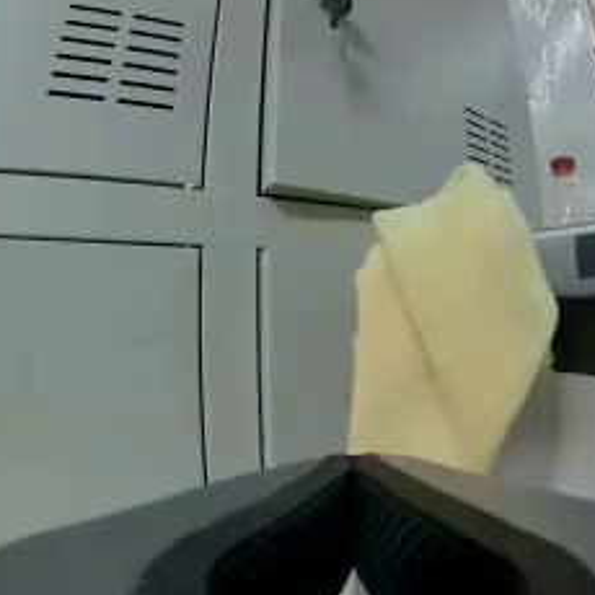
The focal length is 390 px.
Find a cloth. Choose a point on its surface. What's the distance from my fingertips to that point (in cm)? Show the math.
Where the fingertips would meet: at (369, 445), depth ~ 11.0 cm
Cloth: at (446, 322), depth ~ 15.7 cm
Ahead = object depth - fingertip depth = 15.7 - 11.0 = 4.7 cm
Right of the fingertips ~ 3.5 cm
Down from the fingertips ~ -3.0 cm
Straight-line distance = sqrt(ahead**2 + right**2 + down**2) = sqrt(4.7**2 + 3.5**2 + (-3.0)**2) = 6.6 cm
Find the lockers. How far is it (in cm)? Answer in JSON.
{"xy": [3, 99], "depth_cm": 15.0}
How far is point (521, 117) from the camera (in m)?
0.37
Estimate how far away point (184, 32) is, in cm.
20.1
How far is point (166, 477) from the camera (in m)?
0.18
